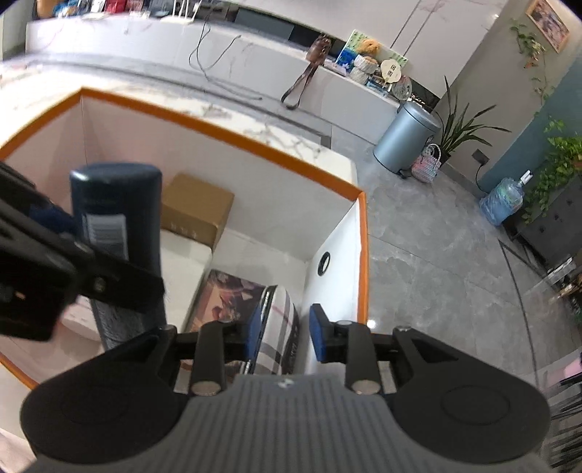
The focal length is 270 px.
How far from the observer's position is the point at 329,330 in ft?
0.326

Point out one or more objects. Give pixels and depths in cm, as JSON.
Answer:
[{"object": "plaid case", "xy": [278, 328], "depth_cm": 19.4}]

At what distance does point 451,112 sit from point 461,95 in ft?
0.534

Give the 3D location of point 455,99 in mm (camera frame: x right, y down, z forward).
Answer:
(1156, -1004, 1418)

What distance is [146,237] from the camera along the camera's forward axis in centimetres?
9.6

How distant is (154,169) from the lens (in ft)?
0.307

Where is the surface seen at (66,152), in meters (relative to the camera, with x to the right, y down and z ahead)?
(-0.223, -0.095, 0.197)

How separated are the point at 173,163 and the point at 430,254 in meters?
1.200

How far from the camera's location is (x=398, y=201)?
1.290 metres

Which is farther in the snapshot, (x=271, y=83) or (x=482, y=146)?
(x=482, y=146)

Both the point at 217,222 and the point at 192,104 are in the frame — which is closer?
the point at 217,222

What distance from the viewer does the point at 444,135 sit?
147.7 centimetres

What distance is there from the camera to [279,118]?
1.334 metres

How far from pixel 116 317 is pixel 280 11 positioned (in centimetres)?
184.1

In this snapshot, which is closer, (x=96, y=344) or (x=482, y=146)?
(x=96, y=344)

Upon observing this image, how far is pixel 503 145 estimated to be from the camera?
1.543 metres

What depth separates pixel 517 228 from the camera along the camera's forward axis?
178.9cm

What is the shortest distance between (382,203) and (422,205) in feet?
1.147
